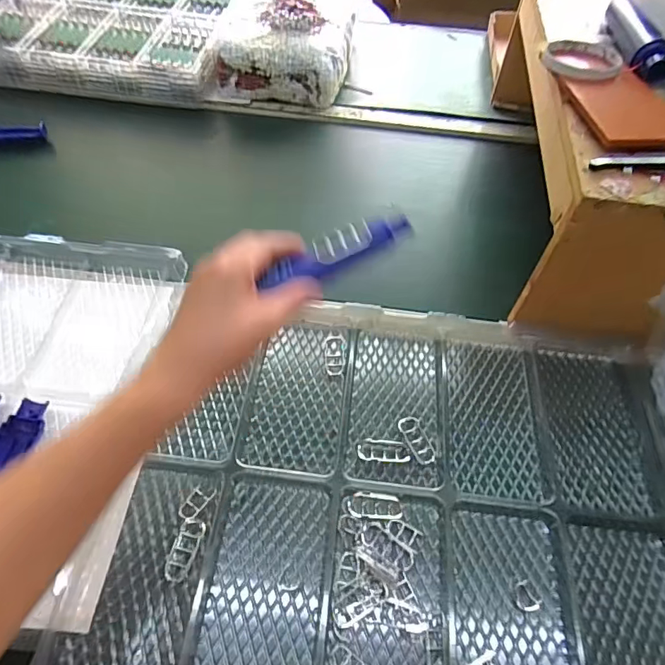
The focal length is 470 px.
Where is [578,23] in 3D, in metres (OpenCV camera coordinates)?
(0.329, -0.413, 0.635)

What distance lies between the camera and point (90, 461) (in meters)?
0.304

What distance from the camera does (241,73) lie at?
82.0 centimetres

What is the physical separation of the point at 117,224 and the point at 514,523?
892mm

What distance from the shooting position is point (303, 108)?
0.859m

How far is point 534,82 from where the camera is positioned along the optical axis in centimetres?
62.2

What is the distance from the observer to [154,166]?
0.941 metres

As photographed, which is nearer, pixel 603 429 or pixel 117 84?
pixel 603 429

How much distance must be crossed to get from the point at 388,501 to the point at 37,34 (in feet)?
3.349

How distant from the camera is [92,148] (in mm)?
883

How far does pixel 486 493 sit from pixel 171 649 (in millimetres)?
309

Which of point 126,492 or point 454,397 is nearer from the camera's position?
point 126,492

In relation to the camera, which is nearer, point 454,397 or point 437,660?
point 437,660

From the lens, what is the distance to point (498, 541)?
0.446 meters

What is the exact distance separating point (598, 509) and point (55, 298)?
25.54 inches

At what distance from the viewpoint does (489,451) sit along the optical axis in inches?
19.53

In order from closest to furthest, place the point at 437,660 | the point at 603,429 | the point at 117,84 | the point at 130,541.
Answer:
the point at 437,660, the point at 130,541, the point at 603,429, the point at 117,84

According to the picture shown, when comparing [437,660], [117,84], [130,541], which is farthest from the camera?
[117,84]

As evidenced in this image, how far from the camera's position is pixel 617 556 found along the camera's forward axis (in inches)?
17.21

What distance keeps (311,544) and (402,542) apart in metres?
0.083

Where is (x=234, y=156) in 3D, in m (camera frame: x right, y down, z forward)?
(-0.200, -0.358, 0.965)

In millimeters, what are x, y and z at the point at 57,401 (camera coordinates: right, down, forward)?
(-287, 72, 496)

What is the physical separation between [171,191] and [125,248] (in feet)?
1.330
